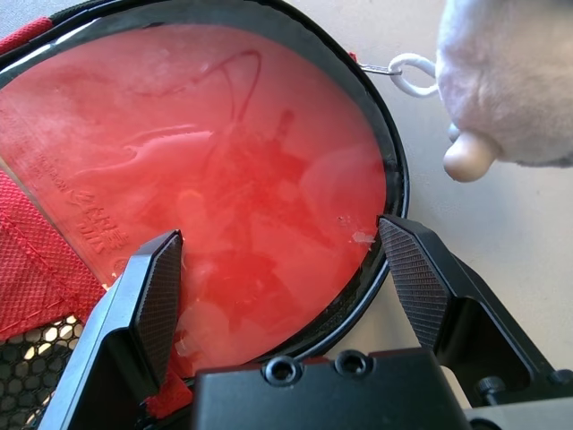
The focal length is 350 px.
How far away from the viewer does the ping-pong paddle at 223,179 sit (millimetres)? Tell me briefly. 135 mm from the camera.
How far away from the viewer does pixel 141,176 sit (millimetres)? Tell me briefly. 126 mm from the camera.
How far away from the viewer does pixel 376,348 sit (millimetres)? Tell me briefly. 138 mm from the camera.
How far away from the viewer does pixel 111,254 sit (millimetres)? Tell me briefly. 113 mm from the camera.
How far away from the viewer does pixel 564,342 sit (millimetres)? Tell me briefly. 154 mm from the camera.
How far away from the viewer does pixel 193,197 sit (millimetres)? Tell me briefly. 129 mm from the camera.
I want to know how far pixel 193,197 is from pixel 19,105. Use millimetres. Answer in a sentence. I'd say 70 mm.
